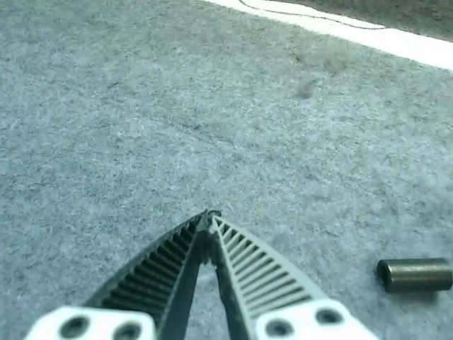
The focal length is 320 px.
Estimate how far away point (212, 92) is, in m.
0.270
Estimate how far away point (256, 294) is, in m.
0.085
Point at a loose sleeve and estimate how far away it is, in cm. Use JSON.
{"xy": [414, 275], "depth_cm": 17.5}
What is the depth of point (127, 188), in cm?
22.2
